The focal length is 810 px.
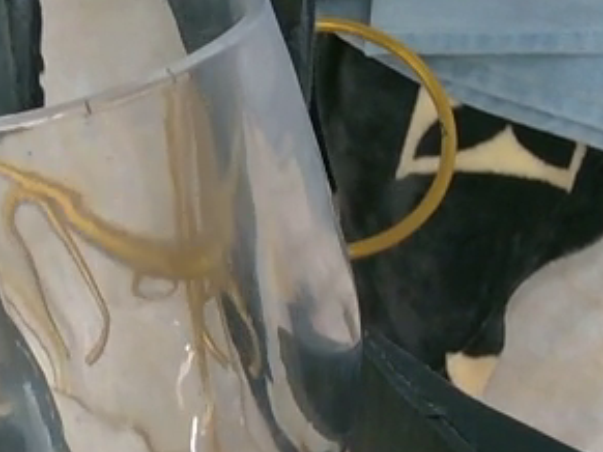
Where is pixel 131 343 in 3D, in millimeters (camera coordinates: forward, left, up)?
(94, 20, -14)

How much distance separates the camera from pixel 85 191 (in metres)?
0.085

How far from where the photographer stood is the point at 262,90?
9.7cm

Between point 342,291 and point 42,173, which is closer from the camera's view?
point 42,173

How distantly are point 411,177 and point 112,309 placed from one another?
1.356 feet

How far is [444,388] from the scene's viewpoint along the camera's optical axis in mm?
116

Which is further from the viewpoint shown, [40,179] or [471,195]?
[471,195]

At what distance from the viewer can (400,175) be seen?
19.72 inches

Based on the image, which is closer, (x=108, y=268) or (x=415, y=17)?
(x=108, y=268)

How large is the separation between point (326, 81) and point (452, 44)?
0.095 meters

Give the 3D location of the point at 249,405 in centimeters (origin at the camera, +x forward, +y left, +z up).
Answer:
(10.4, 0.7, -2.3)

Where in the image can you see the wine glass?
(119, 293)

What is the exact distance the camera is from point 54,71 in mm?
130

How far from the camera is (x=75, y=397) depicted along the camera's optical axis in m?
0.095

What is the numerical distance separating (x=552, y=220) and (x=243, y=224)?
43.8cm

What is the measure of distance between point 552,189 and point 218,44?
0.423m

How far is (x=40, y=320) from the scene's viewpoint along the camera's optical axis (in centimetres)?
9.0

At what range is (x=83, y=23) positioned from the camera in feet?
0.421
